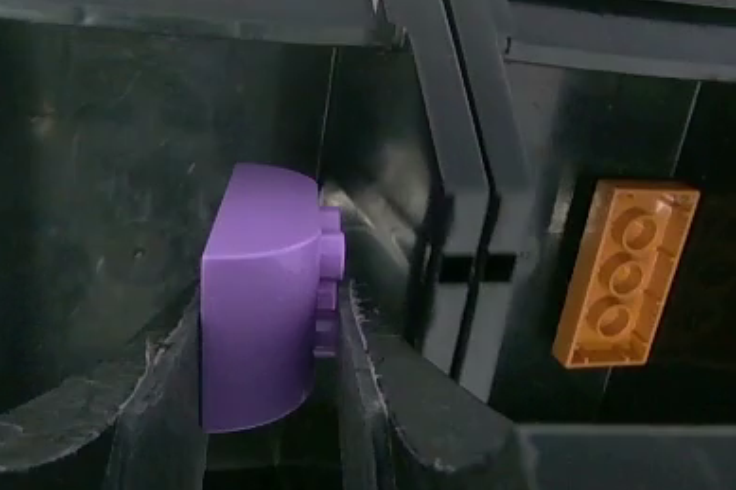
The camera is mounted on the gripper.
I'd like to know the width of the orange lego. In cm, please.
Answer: 3.3
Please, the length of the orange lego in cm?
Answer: 6.6
